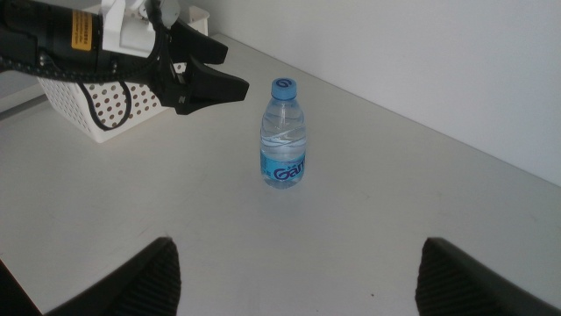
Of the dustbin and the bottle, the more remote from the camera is the dustbin.
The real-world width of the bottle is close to 0.06 meters.
